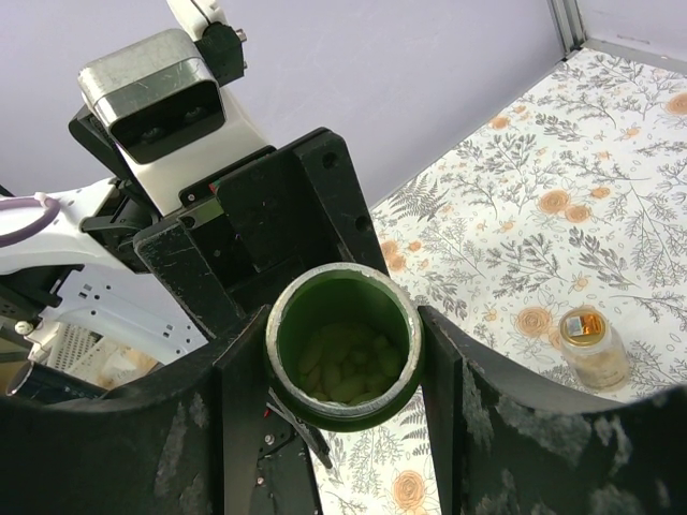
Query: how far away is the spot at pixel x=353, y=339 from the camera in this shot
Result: 14.2 cm from the camera.
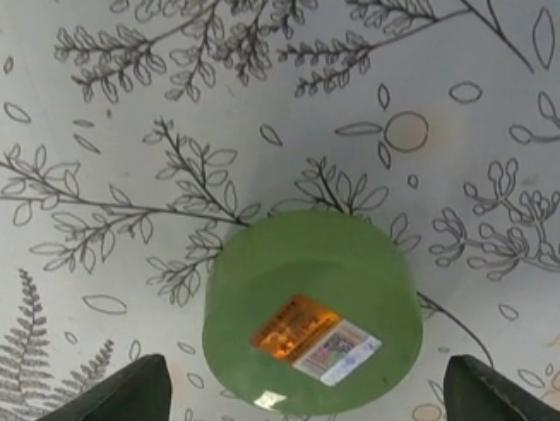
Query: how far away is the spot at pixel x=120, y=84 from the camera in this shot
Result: 13.4 cm from the camera.
